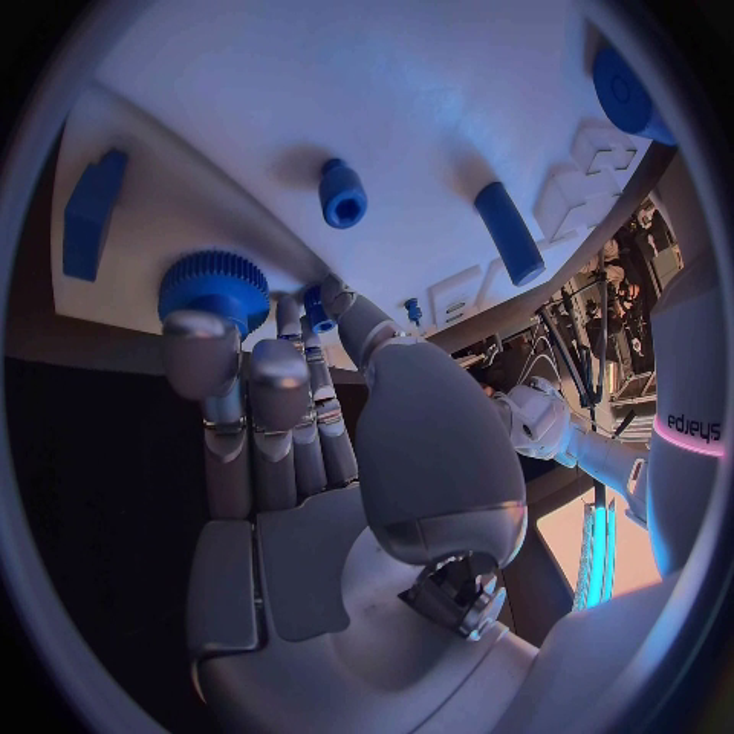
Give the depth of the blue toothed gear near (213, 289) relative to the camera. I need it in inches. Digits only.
3
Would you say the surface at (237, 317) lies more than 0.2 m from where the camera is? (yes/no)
No.
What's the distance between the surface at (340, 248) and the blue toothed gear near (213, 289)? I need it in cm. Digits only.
7
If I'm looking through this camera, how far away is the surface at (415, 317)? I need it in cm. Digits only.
20
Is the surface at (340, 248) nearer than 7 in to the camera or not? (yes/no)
Yes.
